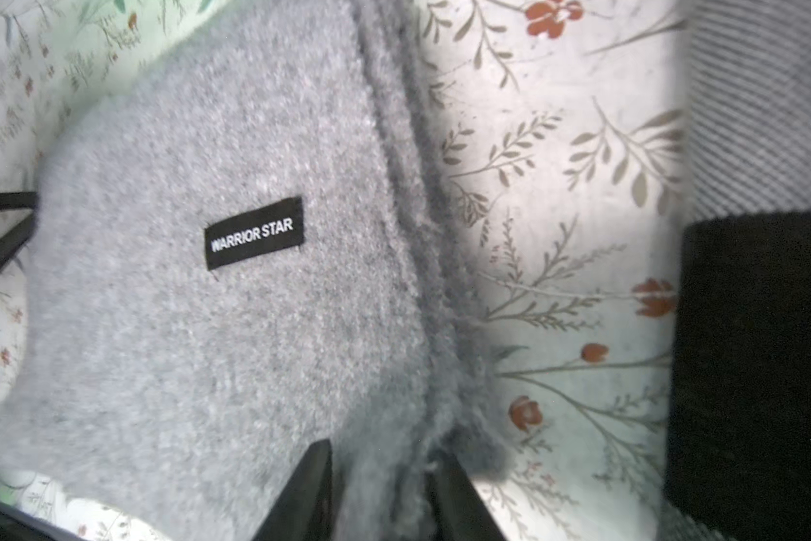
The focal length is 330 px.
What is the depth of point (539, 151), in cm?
12.8
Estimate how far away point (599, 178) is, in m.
0.119
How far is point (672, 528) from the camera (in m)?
0.094
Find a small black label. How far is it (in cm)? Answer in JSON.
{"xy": [267, 230], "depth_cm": 12.9}
